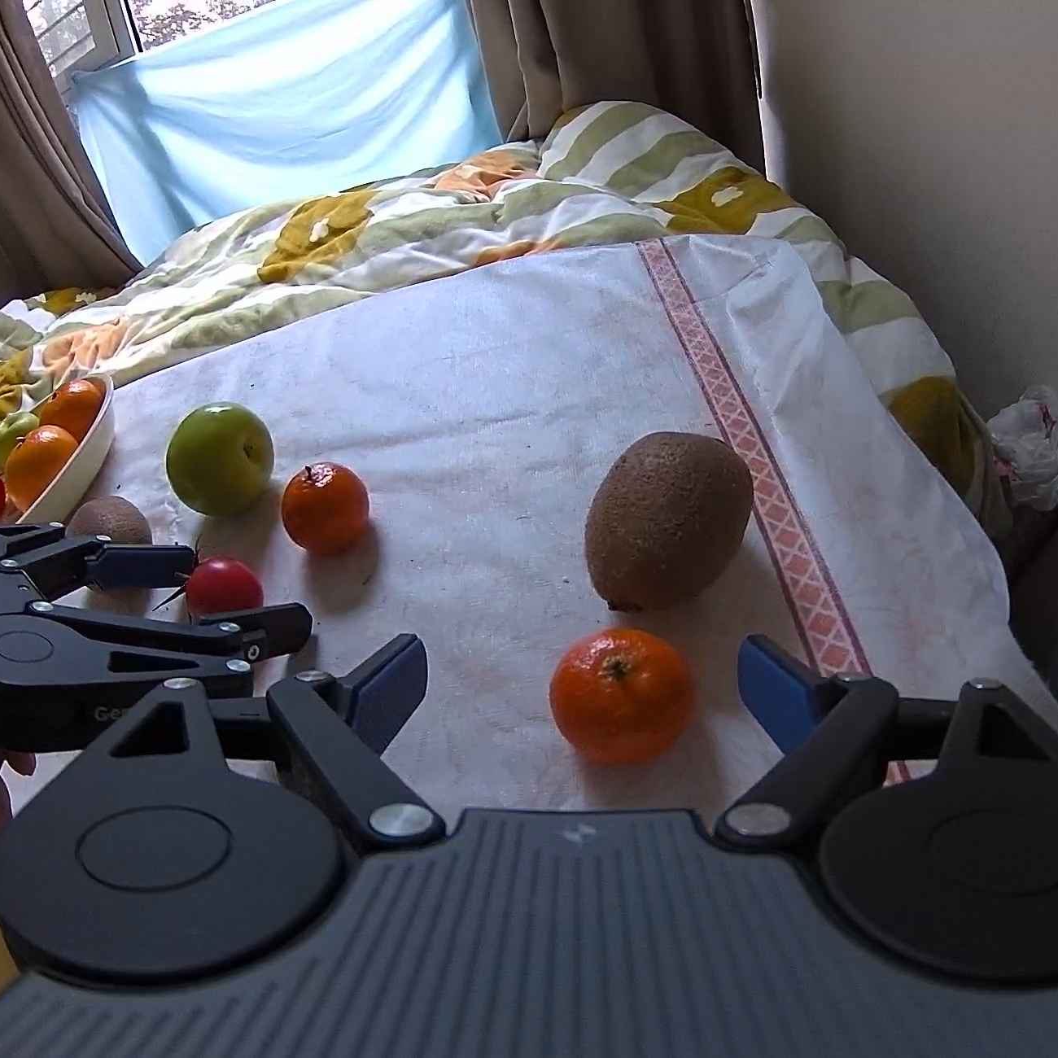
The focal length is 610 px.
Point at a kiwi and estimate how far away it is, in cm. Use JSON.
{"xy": [671, 509], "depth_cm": 17.5}
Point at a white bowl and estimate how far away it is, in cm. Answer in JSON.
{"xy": [55, 504], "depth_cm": 26.9}
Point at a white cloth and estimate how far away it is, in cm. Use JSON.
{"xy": [480, 398], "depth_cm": 29.2}
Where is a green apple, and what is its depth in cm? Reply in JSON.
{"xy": [218, 453], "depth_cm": 23.7}
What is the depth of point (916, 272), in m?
0.818
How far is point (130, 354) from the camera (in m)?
0.861
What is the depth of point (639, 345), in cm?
30.1
